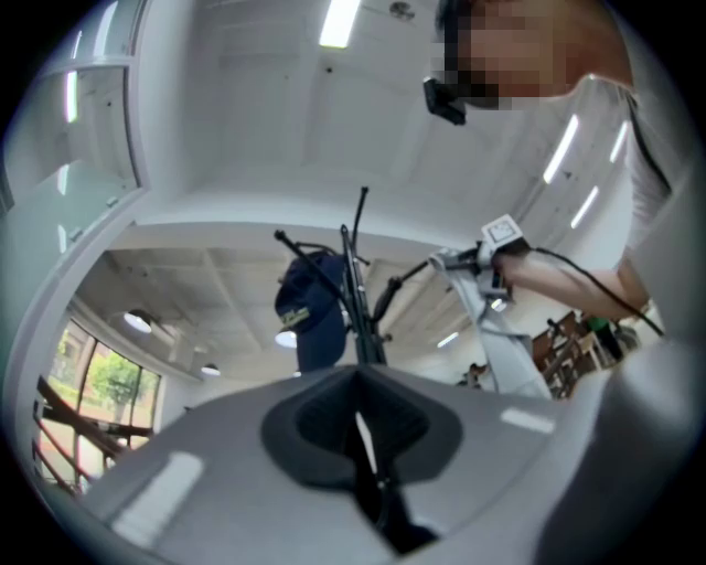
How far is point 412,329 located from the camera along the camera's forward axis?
554.9cm

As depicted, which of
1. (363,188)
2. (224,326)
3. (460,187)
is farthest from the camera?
(224,326)

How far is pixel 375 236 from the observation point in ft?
3.57

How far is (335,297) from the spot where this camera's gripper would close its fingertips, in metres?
0.22

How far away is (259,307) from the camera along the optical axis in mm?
3670

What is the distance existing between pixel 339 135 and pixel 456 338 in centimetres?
720.0

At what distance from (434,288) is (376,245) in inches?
136.59

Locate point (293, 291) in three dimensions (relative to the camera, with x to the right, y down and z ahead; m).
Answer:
(-0.119, 0.019, 0.318)

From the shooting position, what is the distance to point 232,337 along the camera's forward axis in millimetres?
4139

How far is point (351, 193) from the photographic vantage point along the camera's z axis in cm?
162.2

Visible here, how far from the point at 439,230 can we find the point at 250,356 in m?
5.79

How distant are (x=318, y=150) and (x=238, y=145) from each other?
1.02m

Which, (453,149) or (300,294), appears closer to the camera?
(300,294)

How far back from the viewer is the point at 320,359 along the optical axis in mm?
272

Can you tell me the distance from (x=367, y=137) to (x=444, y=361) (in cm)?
731.8

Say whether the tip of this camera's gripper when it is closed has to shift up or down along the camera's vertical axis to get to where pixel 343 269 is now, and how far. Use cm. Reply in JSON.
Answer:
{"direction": "up", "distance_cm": 8.4}

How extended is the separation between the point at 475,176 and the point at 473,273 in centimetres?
316.9

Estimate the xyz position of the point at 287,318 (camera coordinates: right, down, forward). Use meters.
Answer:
(-0.126, 0.068, 0.299)

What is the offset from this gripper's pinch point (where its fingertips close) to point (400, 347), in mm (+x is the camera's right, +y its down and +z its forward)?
(1782, 2408, 5851)

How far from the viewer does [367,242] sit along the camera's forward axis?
1107 millimetres

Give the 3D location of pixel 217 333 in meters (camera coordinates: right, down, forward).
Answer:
(-3.970, 1.500, 3.943)

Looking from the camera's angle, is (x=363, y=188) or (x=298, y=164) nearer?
(x=363, y=188)

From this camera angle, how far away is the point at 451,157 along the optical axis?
1976 mm

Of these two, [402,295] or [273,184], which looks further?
[402,295]

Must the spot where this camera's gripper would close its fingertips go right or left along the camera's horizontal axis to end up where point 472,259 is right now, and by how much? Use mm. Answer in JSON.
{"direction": "right", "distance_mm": 252}

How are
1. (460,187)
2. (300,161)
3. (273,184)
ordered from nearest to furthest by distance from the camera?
(273,184) → (300,161) → (460,187)

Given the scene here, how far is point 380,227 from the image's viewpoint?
1184mm
